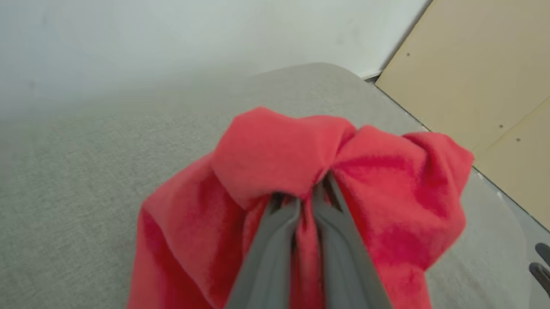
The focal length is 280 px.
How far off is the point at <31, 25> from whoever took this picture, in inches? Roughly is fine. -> 12 inches
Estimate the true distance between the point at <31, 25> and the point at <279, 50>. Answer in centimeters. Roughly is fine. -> 47 centimeters
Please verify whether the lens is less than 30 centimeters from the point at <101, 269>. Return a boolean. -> True
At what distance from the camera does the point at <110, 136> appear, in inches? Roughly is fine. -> 10 inches
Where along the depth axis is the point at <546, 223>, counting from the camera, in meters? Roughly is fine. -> 1.09 meters
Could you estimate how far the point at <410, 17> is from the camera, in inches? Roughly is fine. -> 41 inches
